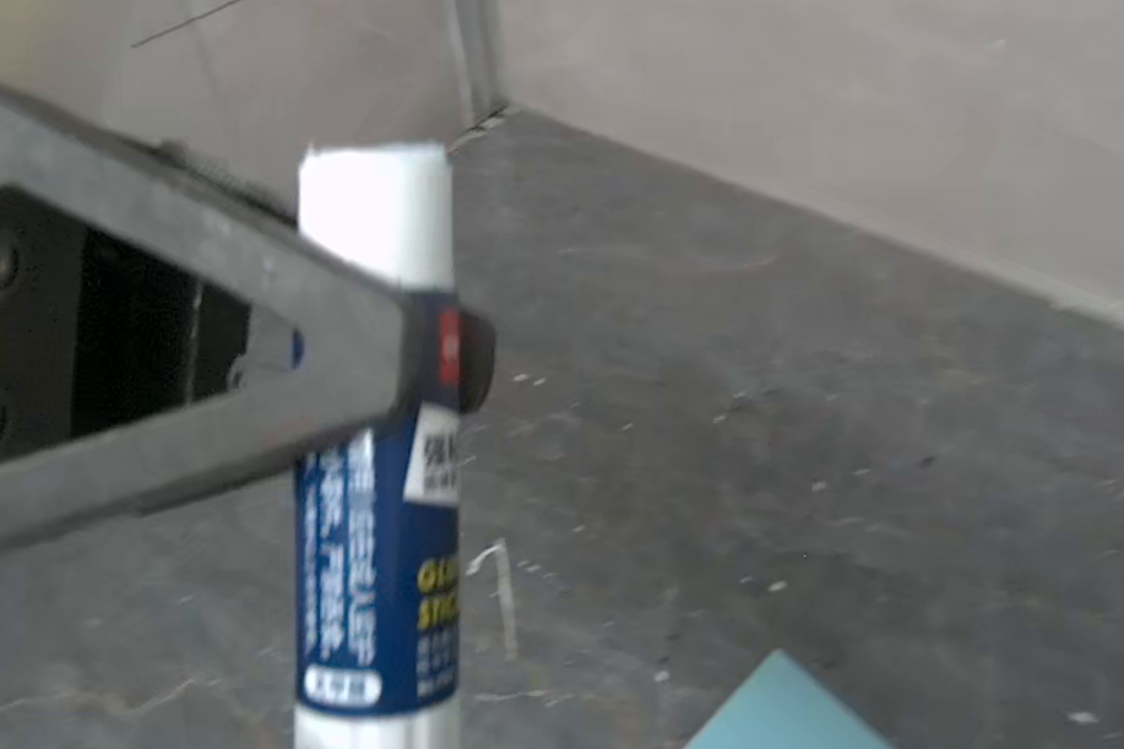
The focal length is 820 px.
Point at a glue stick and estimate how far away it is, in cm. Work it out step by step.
Position in the image: (376, 558)
Edge pixels: (293, 484), (458, 487)
Size in the image = sqrt((458 - 293)**2 + (487 - 484)**2) = 165 px
Actual size ~ 2.4 cm
Depth = focal length * actual size / size in the image = 820 * 2.4 / 165 = 11.9 cm
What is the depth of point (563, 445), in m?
0.525
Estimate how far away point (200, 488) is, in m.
0.116
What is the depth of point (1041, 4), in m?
0.507
